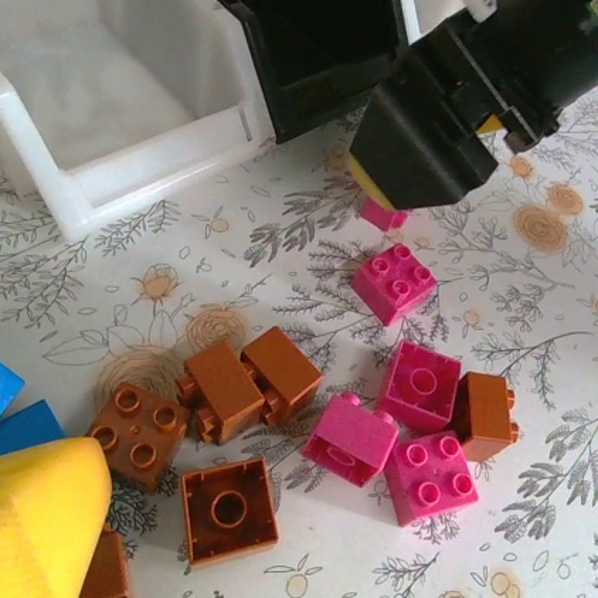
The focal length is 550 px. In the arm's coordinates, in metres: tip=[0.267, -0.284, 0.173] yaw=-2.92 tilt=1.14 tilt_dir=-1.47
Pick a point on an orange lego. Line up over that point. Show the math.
Orange lego: pixel (216, 386)
Spot straight below the gripper: (274, 591)
Error right in the image ≈ -0.034 m
Error up in the image ≈ 0.066 m
Image right, in the arm's axes = (cos(yaw), sin(yaw)) = (cos(-2.92), sin(-2.92)) = (-0.976, -0.220)
Image up, in the arm's axes = (-sin(yaw), cos(yaw)) = (0.220, -0.976)
Move = error right × image right + error up × image up = -0.034 × (-0.976, -0.220) + 0.066 × (0.220, -0.976) = (0.048, -0.057) m
New position = tip + move = (0.267, -0.284) + (0.048, -0.057) = (0.315, -0.341) m
Length of the move = √(0.048² + (-0.057)²) = 0.075 m
Lined up already (within 0.02 m)? 0.075 ≥ 0.02, so no
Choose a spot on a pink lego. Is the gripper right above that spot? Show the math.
Pink lego: pixel (352, 441)
Spot straight below the gripper: (274, 591)
Error right in the image ≈ 0.021 m
Error up in the image ≈ 0.050 m
Image right, in the arm's axes = (cos(yaw), sin(yaw)) = (cos(-2.92), sin(-2.92)) = (-0.976, -0.220)
Image up, in the arm's axes = (-sin(yaw), cos(yaw)) = (0.220, -0.976)
Move = error right × image right + error up × image up = 0.021 × (-0.976, -0.220) + 0.050 × (0.220, -0.976) = (-0.009, -0.053) m
New position = tip + move = (0.267, -0.284) + (-0.009, -0.053) = (0.258, -0.337) m
Length of the move = √((-0.009)² + (-0.053)²) = 0.054 m
Lined up (within 0.02 m)? 0.054 ≥ 0.02, so no
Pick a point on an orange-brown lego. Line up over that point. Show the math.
Orange-brown lego: pixel (140, 427)
Spot straight below the gripper: (274, 591)
Error right in the image ≈ -0.060 m
Error up in the image ≈ 0.051 m
Image right, in the arm's axes = (cos(yaw), sin(yaw)) = (cos(-2.92), sin(-2.92)) = (-0.976, -0.220)
Image up, in the arm's axes = (-sin(yaw), cos(yaw)) = (0.220, -0.976)
Move = error right × image right + error up × image up = -0.060 × (-0.976, -0.220) + 0.051 × (0.220, -0.976) = (0.070, -0.037) m
New position = tip + move = (0.267, -0.284) + (0.070, -0.037) = (0.337, -0.321) m
Length of the move = √(0.070² + (-0.037)²) = 0.079 m
Lined up already (within 0.02 m)? 0.079 ≥ 0.02, so no
